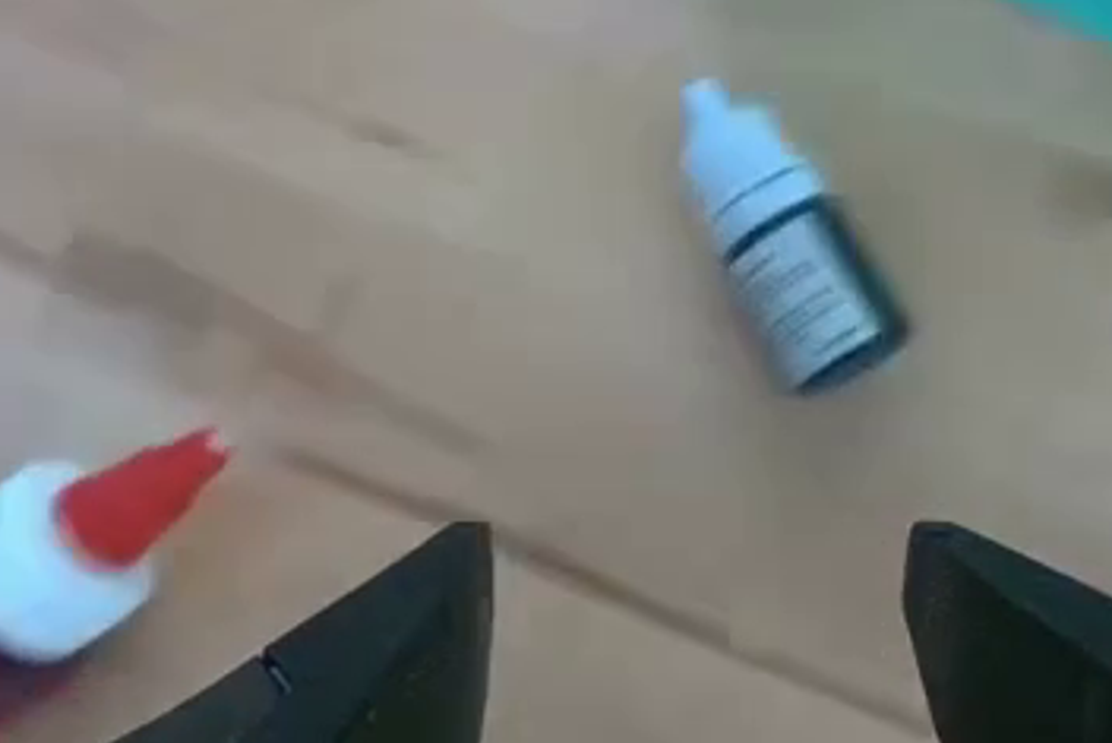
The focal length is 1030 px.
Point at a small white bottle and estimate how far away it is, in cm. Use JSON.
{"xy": [813, 295], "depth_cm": 14.0}
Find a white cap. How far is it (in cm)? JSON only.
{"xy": [750, 175], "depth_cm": 14.5}
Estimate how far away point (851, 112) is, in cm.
15.9
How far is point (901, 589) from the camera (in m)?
0.152
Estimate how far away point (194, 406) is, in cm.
17.7
